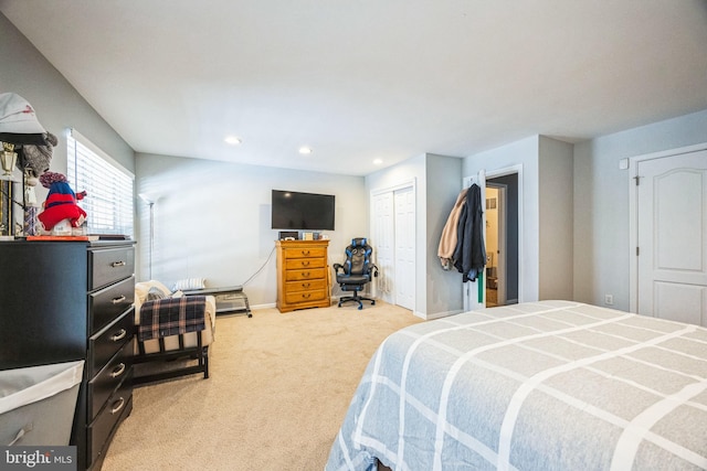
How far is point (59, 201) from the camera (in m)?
1.256
